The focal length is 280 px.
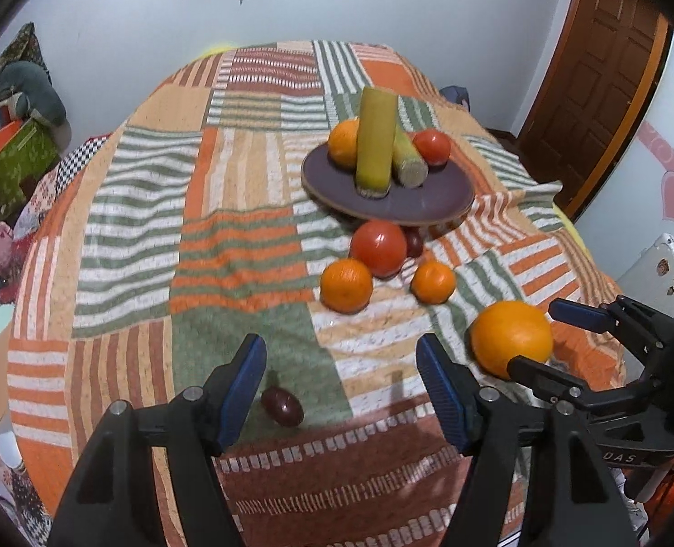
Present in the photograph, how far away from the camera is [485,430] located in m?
0.058

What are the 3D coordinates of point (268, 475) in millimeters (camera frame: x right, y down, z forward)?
(-40, 116, 125)

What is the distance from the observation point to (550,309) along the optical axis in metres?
0.168

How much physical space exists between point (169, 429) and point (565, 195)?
2250 millimetres

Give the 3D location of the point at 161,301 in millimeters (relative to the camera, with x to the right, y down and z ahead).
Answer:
(-137, 23, 187)

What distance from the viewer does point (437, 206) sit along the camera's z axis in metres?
0.274

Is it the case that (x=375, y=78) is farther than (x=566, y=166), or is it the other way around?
(x=566, y=166)

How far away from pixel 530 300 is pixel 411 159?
0.611 feet

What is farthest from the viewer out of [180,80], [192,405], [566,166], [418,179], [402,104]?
[566,166]

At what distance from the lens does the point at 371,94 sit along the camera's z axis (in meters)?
0.221

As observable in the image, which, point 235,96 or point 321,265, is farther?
point 235,96

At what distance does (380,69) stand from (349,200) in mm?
459

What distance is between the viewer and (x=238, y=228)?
24.3 centimetres

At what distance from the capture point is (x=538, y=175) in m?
1.622

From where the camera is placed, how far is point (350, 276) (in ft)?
0.610

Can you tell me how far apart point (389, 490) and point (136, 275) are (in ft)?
0.858

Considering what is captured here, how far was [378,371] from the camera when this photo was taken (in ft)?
0.525

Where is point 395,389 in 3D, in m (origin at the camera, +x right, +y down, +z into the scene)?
(0.035, 0.070, 0.155)

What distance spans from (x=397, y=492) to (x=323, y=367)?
9.0 centimetres

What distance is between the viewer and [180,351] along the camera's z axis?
16.8 centimetres

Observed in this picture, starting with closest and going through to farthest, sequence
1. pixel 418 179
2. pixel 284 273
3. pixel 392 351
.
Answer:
pixel 392 351
pixel 284 273
pixel 418 179

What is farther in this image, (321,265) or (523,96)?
(523,96)

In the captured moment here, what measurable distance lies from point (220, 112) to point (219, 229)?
25.1cm
